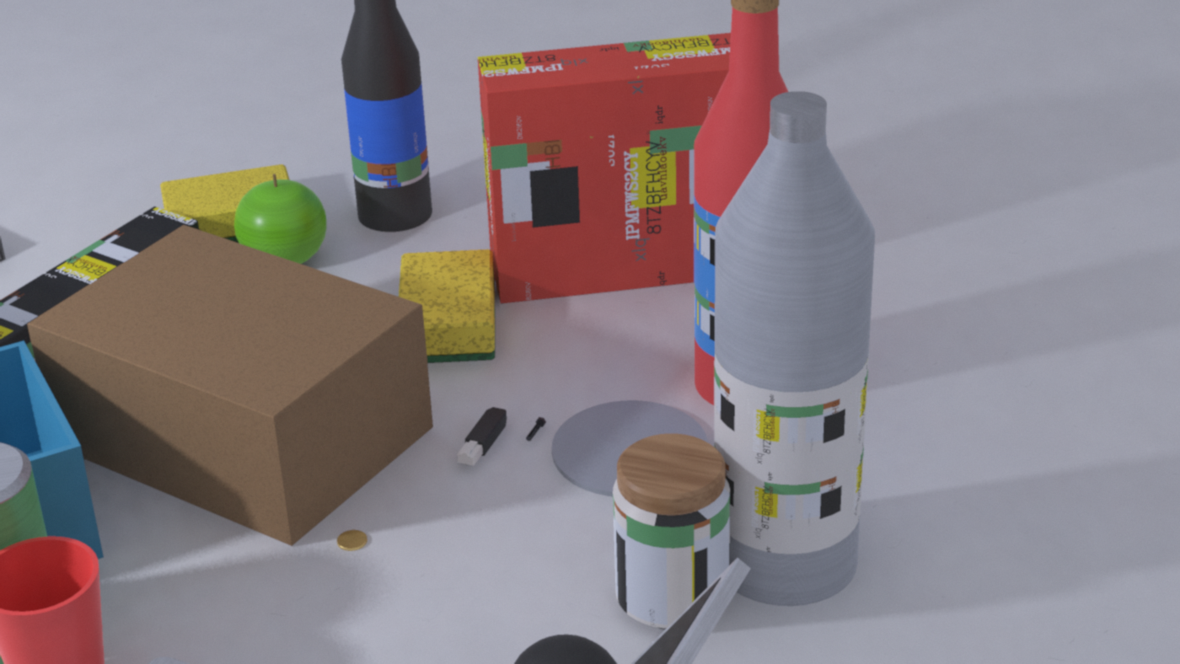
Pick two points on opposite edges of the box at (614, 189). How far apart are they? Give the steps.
Physical span: about 18.5 cm
Endpoints: (601, 44), (624, 290)
Span in pixels = sqrt((624 - 601)^2 + (290 - 44)^2) = 247 px
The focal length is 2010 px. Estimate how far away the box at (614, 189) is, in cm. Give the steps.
Depth = focal length * physical span / span in pixels = 2010 * 18.5 / 247 = 150.5 cm
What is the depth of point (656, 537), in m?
1.141
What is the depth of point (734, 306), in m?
1.104
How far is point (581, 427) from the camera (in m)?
1.352
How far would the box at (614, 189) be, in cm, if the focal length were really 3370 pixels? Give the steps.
Depth = focal length * physical span / span in pixels = 3370 * 18.5 / 247 = 252.4 cm
